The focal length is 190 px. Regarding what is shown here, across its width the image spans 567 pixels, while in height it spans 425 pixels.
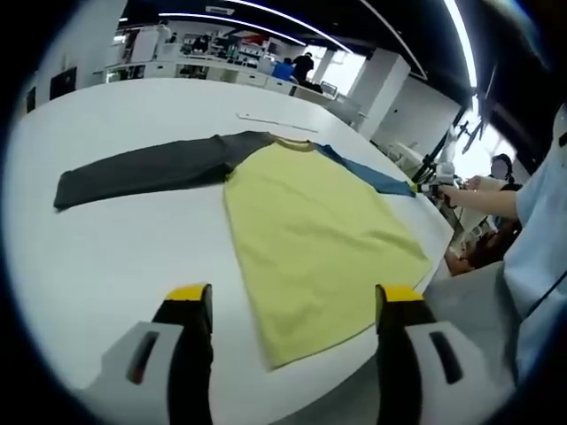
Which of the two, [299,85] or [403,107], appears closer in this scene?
[299,85]

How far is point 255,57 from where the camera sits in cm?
438.0

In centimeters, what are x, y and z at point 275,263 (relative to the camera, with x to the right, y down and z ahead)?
(-1.7, 6.1, 19.7)

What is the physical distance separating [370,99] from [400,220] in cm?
431.1

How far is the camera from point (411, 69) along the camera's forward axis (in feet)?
10.387

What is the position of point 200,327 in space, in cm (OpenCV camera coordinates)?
(-4.5, 6.0, 7.1)

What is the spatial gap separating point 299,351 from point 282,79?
285.0 cm

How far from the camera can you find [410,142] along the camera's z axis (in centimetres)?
403.2

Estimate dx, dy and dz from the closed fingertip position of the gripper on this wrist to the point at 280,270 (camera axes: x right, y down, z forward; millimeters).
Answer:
(-10, 17, 68)

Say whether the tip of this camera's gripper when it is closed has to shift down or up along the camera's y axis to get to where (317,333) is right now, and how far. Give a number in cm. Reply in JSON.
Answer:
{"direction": "down", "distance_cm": 7.4}

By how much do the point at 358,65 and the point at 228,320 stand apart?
6.303 m

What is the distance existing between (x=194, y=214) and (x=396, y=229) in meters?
0.368

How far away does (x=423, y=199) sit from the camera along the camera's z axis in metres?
0.635

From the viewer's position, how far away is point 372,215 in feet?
1.142

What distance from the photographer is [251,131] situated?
39.9 cm

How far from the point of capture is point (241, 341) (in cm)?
12.5

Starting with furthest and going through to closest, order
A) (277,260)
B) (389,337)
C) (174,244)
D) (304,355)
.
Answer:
1. (277,260)
2. (174,244)
3. (304,355)
4. (389,337)

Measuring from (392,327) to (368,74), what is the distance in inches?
197.12

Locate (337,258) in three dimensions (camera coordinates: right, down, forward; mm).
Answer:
(61, 68, 235)

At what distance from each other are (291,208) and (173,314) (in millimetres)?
216

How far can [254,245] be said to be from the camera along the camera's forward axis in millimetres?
202

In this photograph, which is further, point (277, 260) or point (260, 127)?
point (260, 127)

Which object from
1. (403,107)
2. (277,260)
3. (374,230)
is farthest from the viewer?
(403,107)

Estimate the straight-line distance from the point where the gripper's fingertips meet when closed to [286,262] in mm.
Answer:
79

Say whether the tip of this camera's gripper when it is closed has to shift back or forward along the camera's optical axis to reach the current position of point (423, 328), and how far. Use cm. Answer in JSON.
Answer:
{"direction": "back", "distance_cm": 7.0}

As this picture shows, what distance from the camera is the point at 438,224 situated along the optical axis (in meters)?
0.515
